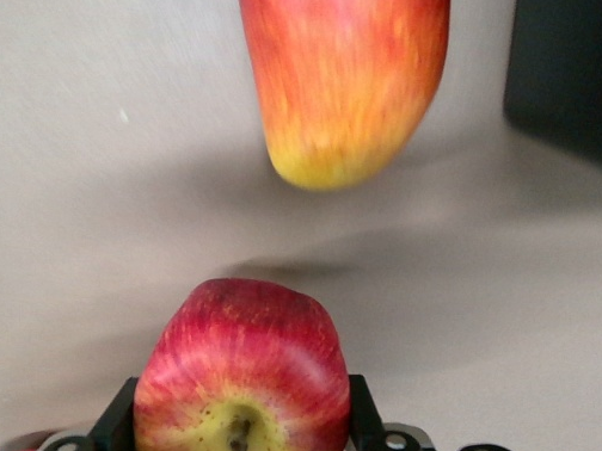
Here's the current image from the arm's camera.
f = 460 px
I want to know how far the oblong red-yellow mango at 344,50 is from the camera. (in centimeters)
The oblong red-yellow mango at 344,50 sits about 12.0 cm away.

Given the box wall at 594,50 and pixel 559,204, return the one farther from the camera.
Pixel 559,204 is further.

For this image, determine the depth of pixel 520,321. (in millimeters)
It's roughly 206 mm from the lens.

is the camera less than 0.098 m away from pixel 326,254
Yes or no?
No

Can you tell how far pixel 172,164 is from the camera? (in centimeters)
Roughly 18.1 cm.

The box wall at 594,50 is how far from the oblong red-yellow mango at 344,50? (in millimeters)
Roughly 66 mm in a straight line.

